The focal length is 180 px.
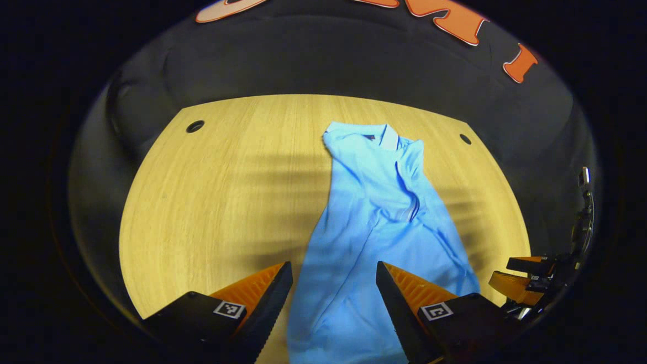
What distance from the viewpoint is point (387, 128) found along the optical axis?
38.6 cm

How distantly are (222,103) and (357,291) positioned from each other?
0.628 m

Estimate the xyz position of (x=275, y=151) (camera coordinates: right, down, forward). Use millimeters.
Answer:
(-94, -68, 333)

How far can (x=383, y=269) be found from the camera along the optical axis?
12.2cm

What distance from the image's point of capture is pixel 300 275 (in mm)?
208

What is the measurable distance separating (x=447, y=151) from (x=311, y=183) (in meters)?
0.387

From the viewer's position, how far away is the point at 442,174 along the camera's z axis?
0.341 metres

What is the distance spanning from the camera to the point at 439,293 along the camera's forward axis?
0.073 meters

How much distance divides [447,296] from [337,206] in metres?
0.215

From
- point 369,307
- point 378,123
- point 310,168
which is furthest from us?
point 378,123

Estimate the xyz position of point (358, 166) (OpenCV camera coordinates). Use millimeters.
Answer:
(62, -32, 312)

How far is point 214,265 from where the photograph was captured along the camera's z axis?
0.201m

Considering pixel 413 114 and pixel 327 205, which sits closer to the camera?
pixel 327 205

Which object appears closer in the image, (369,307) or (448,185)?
(369,307)

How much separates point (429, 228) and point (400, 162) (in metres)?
0.160

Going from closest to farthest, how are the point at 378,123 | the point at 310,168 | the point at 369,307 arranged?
the point at 369,307
the point at 310,168
the point at 378,123

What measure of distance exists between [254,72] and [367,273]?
0.569 meters

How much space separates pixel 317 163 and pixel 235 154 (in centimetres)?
17.1

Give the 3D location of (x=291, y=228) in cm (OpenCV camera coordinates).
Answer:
(-4.8, 7.7, 25.0)

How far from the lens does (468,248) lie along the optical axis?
0.781ft

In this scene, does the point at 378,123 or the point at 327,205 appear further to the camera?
the point at 378,123

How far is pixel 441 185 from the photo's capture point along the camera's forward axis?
321 mm

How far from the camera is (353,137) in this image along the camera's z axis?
343mm
